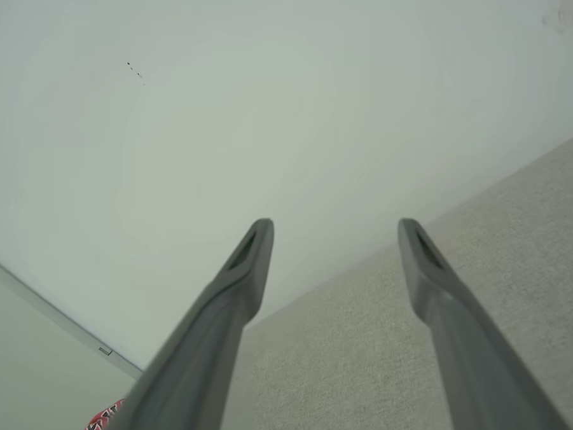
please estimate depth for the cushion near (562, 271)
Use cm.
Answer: around 22 centimetres
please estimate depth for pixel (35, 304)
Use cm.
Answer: around 97 centimetres
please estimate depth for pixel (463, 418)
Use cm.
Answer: around 6 centimetres
